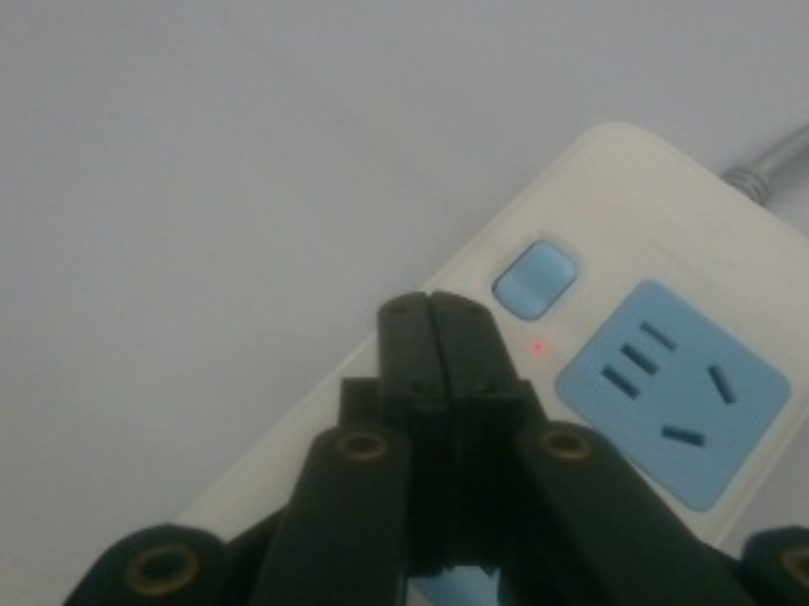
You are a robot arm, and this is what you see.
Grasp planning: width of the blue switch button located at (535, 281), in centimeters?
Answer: 1.1 centimeters
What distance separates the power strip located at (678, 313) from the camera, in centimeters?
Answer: 12.4 centimeters
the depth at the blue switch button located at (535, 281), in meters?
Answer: 0.126 meters
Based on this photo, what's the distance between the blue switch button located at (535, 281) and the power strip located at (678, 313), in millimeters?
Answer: 29 millimeters
